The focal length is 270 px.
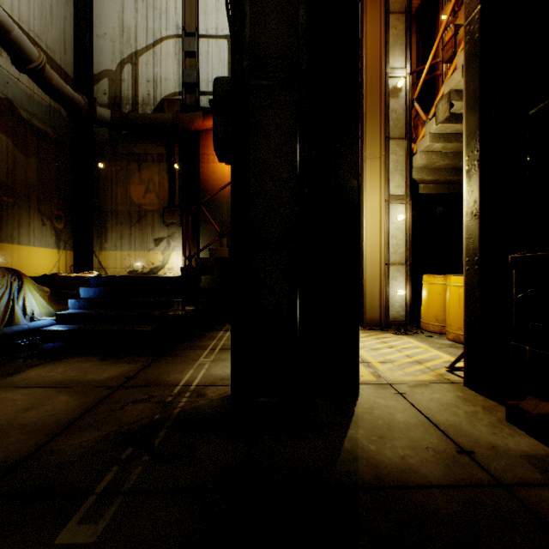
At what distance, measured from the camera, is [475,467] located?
5.76 ft

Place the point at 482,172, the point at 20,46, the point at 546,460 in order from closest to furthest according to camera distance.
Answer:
the point at 546,460, the point at 482,172, the point at 20,46

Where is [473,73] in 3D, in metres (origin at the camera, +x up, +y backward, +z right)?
(2.14, -2.91, 2.11)

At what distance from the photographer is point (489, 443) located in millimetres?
2004

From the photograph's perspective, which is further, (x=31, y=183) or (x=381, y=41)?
(x=31, y=183)

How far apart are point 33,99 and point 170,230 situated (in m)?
4.64

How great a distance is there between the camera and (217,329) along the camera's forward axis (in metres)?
6.14

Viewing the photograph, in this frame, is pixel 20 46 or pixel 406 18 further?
pixel 406 18

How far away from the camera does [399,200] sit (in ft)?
21.4

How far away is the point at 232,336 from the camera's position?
2.45 m

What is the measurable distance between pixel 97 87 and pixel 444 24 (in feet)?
32.3

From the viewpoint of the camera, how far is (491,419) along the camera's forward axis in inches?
92.5

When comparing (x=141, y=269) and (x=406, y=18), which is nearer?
(x=406, y=18)

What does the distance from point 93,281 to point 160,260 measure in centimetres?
267

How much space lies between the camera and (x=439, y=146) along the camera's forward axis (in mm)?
6098

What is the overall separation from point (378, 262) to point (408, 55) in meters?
4.96

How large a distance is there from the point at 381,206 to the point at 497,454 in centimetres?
537

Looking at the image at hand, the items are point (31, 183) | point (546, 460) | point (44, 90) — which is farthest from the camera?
point (31, 183)

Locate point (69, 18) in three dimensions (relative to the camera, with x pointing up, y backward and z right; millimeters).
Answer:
(7943, -8516, -6347)

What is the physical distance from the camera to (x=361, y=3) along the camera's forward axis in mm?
6438

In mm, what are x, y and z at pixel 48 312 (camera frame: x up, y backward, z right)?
(-828, -5957, -4905)

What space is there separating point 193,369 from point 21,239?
21.4 feet

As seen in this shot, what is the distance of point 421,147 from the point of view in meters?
6.27
